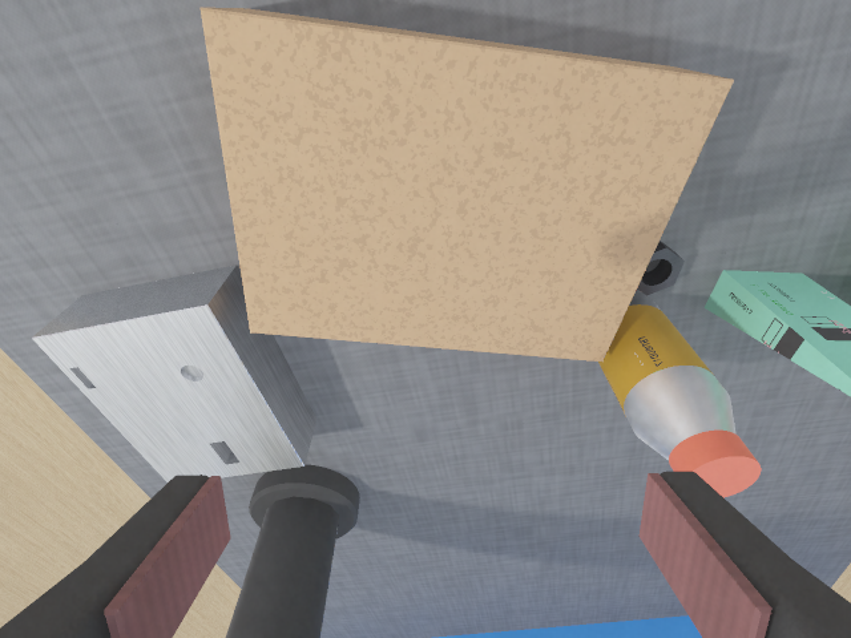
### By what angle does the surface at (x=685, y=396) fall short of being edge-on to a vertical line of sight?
Approx. 23°

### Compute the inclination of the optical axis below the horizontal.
Approx. 54°

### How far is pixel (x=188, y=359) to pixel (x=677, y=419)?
Approx. 0.242 m

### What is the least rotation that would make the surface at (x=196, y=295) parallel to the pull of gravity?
Approx. 0°

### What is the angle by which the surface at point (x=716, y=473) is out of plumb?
Approx. 90°

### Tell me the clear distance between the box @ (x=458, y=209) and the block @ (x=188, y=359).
Approx. 0.016 m

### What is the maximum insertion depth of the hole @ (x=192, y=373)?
Approx. 0.003 m

